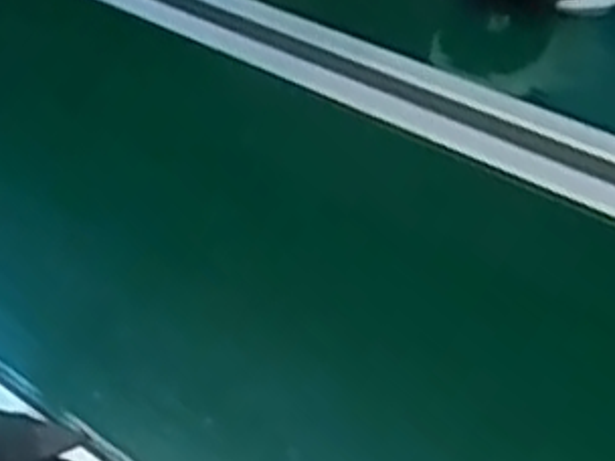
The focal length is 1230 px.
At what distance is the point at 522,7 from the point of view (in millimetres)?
1167

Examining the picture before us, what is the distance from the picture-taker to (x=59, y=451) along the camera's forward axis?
43.2 centimetres

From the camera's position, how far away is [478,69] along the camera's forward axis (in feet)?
3.934

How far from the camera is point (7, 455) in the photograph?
42.5 cm

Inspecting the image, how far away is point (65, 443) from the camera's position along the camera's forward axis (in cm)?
43.6
